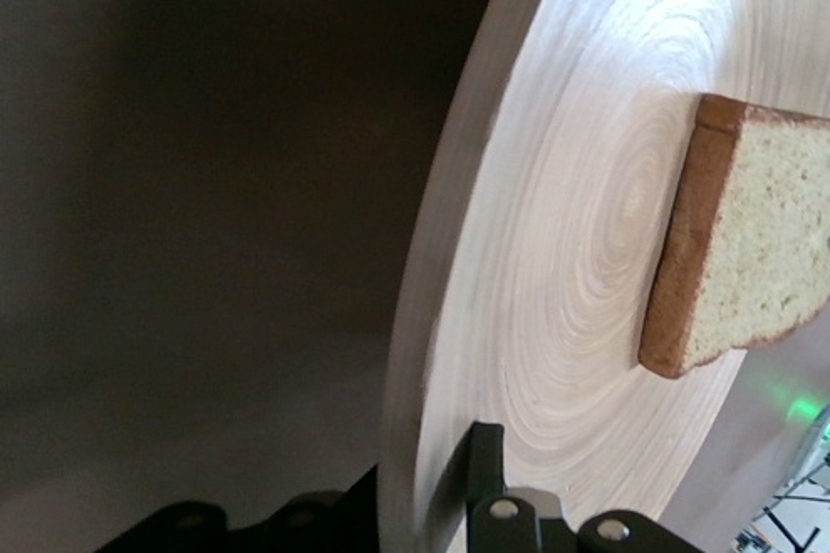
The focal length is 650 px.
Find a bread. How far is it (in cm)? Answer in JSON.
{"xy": [760, 228], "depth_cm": 25.6}
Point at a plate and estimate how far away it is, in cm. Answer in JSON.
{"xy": [584, 228], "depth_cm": 19.9}
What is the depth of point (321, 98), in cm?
15.0
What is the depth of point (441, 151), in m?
0.10
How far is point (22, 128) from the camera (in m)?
0.11
